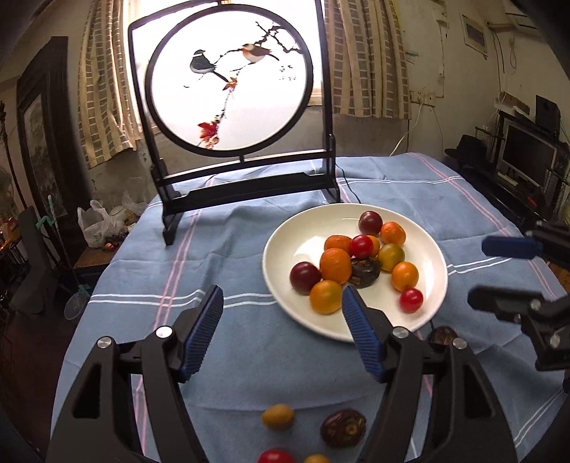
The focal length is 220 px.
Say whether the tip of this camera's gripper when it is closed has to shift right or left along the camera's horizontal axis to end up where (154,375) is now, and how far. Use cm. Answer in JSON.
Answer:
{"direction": "left", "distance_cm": 4.0}

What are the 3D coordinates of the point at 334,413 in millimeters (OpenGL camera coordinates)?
(47, -160, -142)

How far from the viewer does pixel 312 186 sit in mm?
440

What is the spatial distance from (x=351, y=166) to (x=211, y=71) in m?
0.443

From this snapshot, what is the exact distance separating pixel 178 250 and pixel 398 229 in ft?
1.210

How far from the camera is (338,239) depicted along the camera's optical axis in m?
0.290

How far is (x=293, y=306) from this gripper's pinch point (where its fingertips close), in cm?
11.4

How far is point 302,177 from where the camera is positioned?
1.419 ft

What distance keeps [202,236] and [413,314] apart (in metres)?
0.361

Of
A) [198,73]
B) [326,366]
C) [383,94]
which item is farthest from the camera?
[383,94]

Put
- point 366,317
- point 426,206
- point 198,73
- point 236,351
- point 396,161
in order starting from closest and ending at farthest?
point 366,317
point 236,351
point 198,73
point 426,206
point 396,161

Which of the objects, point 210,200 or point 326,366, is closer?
point 326,366

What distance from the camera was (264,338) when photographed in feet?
0.748

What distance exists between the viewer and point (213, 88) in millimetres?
302

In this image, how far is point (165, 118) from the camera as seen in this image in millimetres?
307

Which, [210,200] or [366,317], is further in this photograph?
[210,200]

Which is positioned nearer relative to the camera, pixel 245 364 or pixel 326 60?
pixel 245 364

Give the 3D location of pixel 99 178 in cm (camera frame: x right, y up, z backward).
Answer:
(-117.6, 35.9, -101.7)

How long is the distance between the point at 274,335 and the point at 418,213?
1.199 feet

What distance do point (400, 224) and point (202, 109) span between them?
0.391 meters

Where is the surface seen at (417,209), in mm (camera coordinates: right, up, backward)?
(286, 52, -398)

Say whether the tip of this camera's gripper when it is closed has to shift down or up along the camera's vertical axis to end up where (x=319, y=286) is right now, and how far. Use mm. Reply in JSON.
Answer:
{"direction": "down", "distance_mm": 22}

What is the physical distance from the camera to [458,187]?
1.439 ft

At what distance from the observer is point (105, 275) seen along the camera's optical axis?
12.10 inches

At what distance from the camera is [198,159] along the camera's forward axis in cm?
105.2

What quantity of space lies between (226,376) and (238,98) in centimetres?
40.8

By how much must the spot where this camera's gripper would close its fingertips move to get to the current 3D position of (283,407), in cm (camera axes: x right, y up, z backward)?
(0.1, -12.1, -2.1)
